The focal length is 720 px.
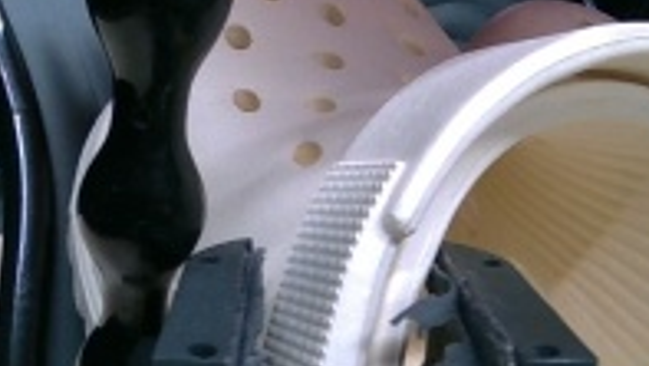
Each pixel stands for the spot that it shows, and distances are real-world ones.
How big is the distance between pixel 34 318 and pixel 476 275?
0.381 ft

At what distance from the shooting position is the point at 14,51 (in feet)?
0.725

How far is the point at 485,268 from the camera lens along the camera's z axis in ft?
0.333

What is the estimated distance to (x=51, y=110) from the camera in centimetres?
21.5

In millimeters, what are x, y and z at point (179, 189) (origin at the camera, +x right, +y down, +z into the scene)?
(-19, 1, 91)

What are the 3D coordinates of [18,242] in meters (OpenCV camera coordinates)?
(-0.078, 0.015, 0.178)

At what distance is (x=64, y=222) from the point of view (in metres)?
0.191

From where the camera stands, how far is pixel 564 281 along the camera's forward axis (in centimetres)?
17.2

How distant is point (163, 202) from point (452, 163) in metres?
0.037

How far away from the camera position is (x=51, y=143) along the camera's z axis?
0.208 m

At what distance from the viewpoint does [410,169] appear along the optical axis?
0.300ft

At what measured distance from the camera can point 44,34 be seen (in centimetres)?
23.2

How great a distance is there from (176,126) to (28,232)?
110mm

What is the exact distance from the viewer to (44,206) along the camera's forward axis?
187 millimetres

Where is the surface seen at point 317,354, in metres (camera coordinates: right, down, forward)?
(-0.001, 0.020, 0.083)
